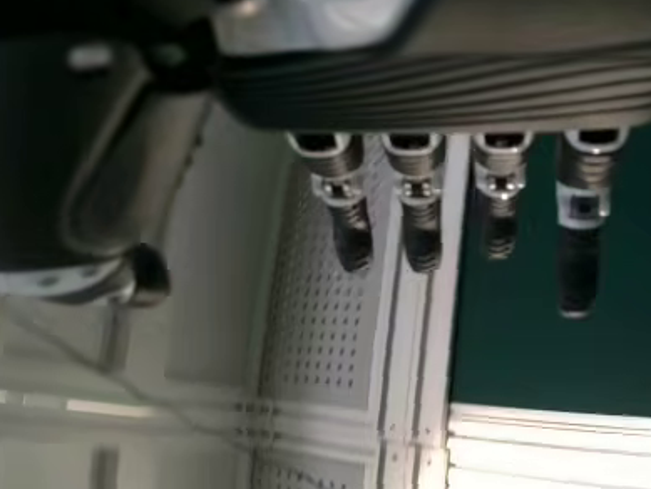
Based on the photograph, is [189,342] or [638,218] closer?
[638,218]

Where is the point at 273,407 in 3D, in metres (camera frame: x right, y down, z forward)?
(-0.093, 0.274, 1.049)

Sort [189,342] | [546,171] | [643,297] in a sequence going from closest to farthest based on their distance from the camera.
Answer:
1. [643,297]
2. [546,171]
3. [189,342]

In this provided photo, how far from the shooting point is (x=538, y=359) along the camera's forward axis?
747 millimetres

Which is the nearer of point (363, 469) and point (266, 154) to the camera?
point (363, 469)

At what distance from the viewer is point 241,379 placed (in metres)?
1.05

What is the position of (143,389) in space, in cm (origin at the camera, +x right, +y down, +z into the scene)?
(-26.9, 20.5, 89.5)

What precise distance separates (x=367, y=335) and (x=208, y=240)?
0.30m

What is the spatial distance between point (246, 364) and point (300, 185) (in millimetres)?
327

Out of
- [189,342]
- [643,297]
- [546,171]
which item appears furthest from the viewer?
[189,342]

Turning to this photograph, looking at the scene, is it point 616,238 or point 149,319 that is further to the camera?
point 149,319

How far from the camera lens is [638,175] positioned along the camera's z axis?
70.7 centimetres

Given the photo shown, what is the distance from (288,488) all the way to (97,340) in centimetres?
38.8

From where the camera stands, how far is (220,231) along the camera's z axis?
3.390 feet

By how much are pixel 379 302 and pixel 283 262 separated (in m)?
0.24

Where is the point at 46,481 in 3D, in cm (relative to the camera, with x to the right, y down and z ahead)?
(-37.3, 29.6, 75.6)

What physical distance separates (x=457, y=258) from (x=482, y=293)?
0.216 ft

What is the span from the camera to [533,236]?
0.79m

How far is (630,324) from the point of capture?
2.209ft

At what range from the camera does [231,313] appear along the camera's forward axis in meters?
1.04

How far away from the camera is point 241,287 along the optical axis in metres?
1.06

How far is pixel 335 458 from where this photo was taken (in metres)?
0.93

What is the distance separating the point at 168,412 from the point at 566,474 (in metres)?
0.58
